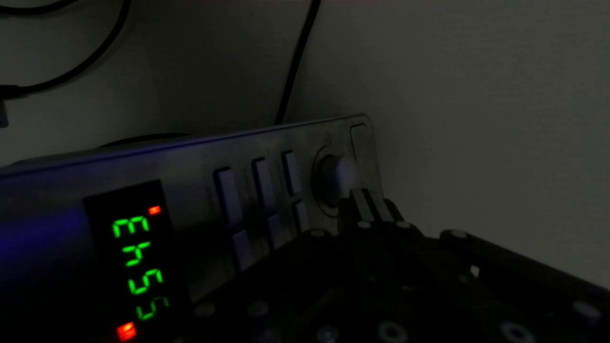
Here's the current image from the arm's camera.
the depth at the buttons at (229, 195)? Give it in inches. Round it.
6 in
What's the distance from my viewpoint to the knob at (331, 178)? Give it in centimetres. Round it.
20 cm
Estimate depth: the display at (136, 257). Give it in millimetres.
109 mm
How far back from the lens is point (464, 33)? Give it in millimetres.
226 mm
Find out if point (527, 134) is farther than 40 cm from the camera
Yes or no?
No
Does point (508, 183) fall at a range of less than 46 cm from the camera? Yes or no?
Yes
